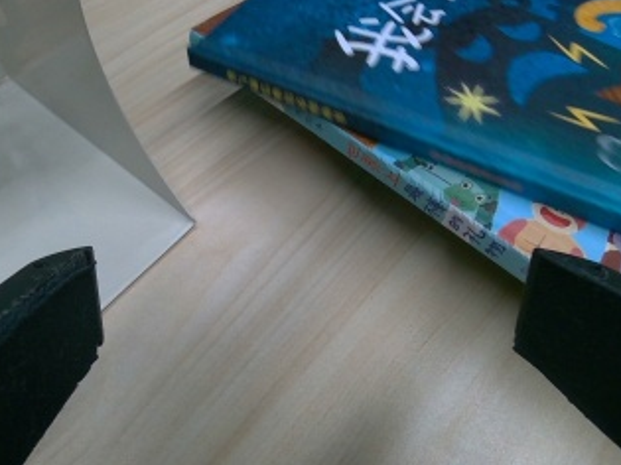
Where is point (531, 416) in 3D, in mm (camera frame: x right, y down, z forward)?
(68, 58, 140)

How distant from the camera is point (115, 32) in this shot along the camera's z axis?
0.229 metres

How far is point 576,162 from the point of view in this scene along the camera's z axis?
0.140 metres

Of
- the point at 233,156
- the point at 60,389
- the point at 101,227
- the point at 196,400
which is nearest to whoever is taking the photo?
the point at 60,389

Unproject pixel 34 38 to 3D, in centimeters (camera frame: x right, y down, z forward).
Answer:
(-9.7, -6.8, 14.0)

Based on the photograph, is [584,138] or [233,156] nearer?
[584,138]

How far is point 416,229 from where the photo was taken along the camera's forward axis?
0.568 ft

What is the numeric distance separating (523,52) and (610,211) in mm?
72

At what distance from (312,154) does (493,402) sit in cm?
11.6

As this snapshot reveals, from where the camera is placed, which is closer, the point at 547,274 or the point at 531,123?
the point at 547,274

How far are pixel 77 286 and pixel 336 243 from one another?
0.357 feet

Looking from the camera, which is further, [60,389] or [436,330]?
[436,330]

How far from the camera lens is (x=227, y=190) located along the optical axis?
17.7 cm

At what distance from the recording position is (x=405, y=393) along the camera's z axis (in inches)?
5.53

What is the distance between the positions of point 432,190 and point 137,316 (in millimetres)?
109

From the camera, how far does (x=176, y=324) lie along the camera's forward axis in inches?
5.76

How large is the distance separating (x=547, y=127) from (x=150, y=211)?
146 millimetres

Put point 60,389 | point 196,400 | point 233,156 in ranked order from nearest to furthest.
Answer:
point 60,389, point 196,400, point 233,156

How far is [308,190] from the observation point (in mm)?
180

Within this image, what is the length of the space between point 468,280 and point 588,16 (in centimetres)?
12.0

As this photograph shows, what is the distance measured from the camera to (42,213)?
0.538ft

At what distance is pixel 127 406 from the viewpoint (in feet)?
0.430

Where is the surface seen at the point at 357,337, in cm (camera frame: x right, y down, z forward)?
(1.6, 3.6, 14.9)
